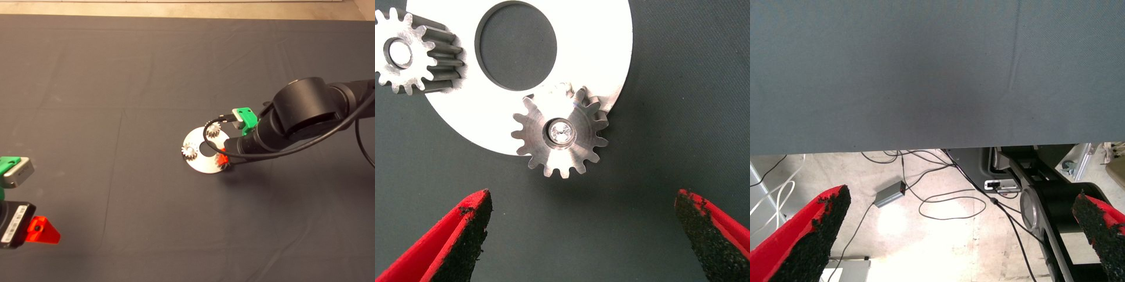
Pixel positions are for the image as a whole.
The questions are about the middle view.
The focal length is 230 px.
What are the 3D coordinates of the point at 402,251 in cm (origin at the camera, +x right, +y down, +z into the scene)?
(-14.1, 9.7, 19.2)

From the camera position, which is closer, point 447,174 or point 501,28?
point 501,28

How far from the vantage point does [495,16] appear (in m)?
0.136

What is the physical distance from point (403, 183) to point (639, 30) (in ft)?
0.661

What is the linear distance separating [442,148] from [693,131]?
17.5cm

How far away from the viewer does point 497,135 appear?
0.152 m

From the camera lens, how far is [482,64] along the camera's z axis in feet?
0.471

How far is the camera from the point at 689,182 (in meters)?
0.155

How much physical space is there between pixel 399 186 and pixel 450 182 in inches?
1.72

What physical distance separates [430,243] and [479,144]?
3.64 inches

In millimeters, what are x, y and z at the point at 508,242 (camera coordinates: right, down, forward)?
(-46, 84, 180)

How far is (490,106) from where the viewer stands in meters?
0.146

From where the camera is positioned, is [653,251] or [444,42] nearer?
[444,42]

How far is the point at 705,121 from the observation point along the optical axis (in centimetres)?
14.4

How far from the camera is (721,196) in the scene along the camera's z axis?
6.11 inches

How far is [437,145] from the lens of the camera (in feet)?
0.533
